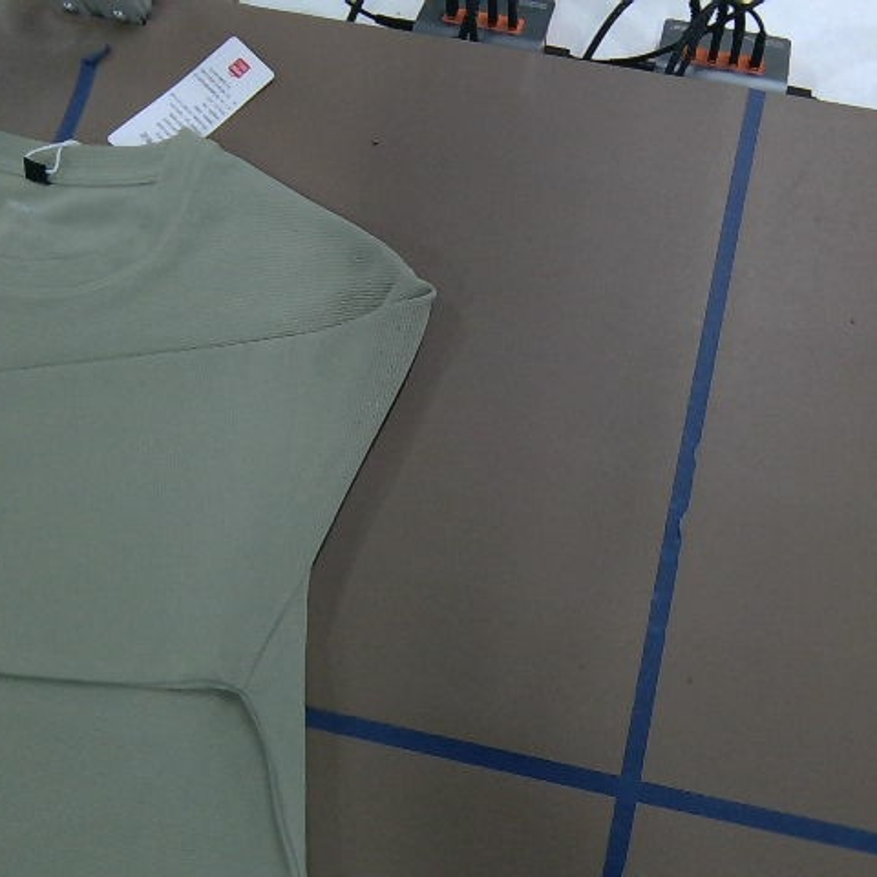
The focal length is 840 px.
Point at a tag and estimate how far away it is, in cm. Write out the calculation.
Pixel: (209, 95)
Endpoints: (148, 143), (256, 56)
Span in the image = √((256 - 148)² + (143 - 56)²) = 139 px
Physical span ≈ 8.4 cm
Distance from the camera = focal length · physical span / span in the image = 840 · 8.4 / 139 = 50.8 cm
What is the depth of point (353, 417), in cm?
45.8
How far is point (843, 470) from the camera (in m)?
0.449
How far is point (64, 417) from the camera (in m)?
0.462
